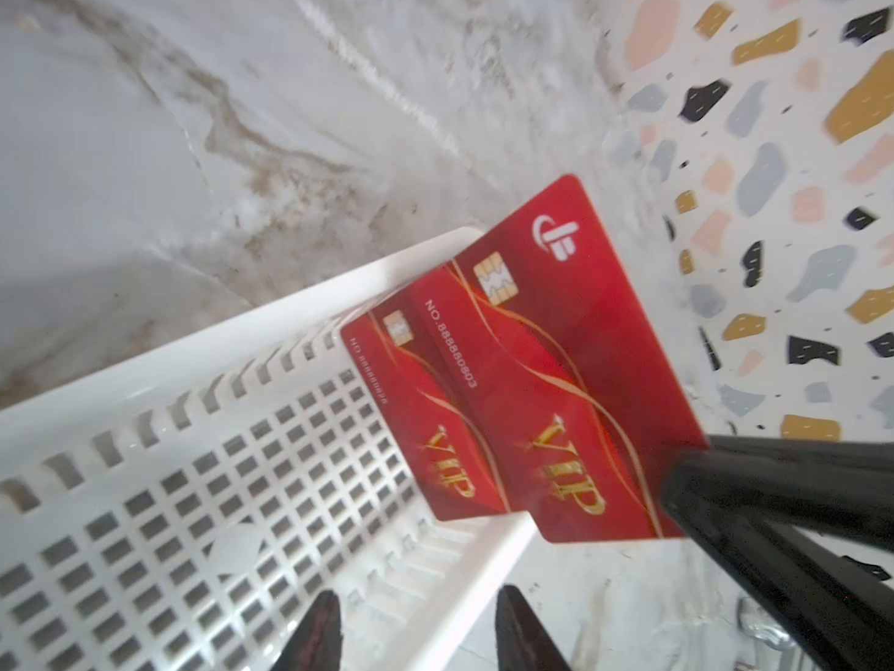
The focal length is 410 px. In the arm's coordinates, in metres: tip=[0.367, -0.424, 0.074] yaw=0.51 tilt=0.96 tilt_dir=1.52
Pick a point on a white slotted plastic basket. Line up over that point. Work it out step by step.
White slotted plastic basket: at (35, 597)
Where the gripper would land: (322, 580)
Offset right in the picture ≈ -0.071 m
Offset up in the picture ≈ 0.003 m
Picture right, in the arm's axes = (cos(yaw), sin(yaw)) = (cos(0.51), sin(0.51)) = (0.873, 0.488)
Picture up, in the arm's axes = (-sin(yaw), cos(yaw)) = (-0.488, 0.873)
Move = offset right * picture right + offset up * picture up = -0.071 * (0.873, 0.488) + 0.003 * (-0.488, 0.873) = (-0.063, -0.032) m
New position = tip + move = (0.367, -0.424) + (-0.063, -0.032) = (0.304, -0.456) m
Length of the move = sqrt((-0.063)^2 + (-0.032)^2) = 0.071 m
Already lined up (within 0.02 m)? 0.071 >= 0.02, so no
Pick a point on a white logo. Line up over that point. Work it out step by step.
White logo: at (554, 240)
Where the gripper would land: (322, 580)
Offset right in the picture ≈ 0.011 m
Offset up in the picture ≈ 0.077 m
Picture right, in the arm's axes = (cos(yaw), sin(yaw)) = (cos(0.51), sin(0.51)) = (0.873, 0.488)
Picture up, in the arm's axes = (-sin(yaw), cos(yaw)) = (-0.488, 0.873)
Move = offset right * picture right + offset up * picture up = 0.011 * (0.873, 0.488) + 0.077 * (-0.488, 0.873) = (-0.028, 0.073) m
New position = tip + move = (0.367, -0.424) + (-0.028, 0.073) = (0.339, -0.351) m
Length of the move = sqrt((-0.028)^2 + 0.073^2) = 0.078 m
Already lined up (within 0.02 m)? 0.078 >= 0.02, so no
